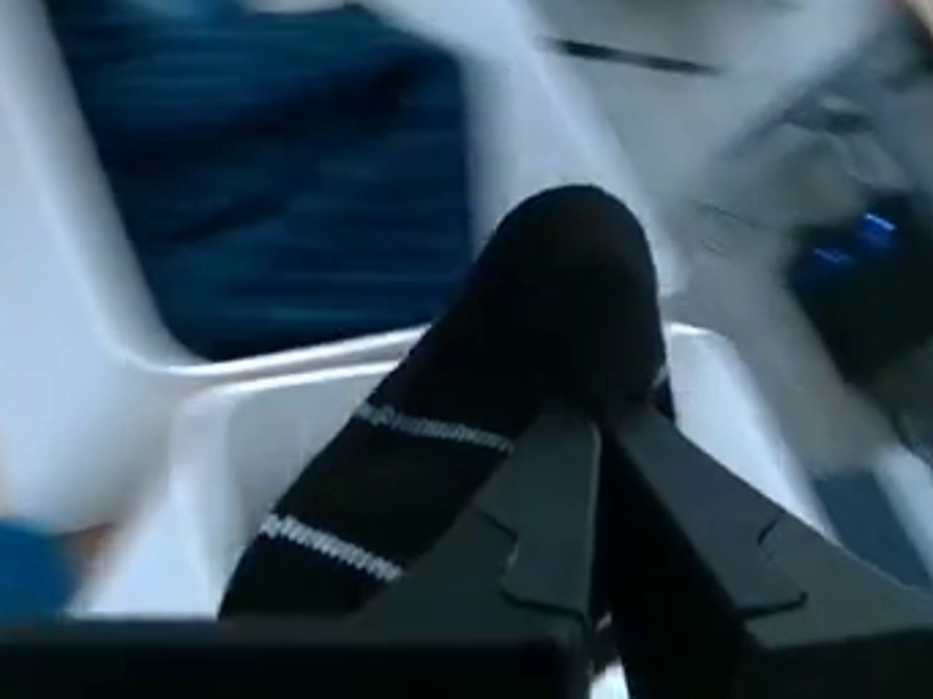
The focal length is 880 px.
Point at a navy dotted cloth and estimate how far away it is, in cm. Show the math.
Location: (279, 118)
Edges: (93, 143), (401, 32)
Span in pixels = √((401 − 93)² + (143 − 32)²) = 327 px
Physical span ≈ 12.5 cm
Depth = focal length × physical span / span in pixels = 880 × 12.5 / 327 = 33.6 cm
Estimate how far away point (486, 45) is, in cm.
51.6
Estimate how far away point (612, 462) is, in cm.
9.1
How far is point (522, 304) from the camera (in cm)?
10.8
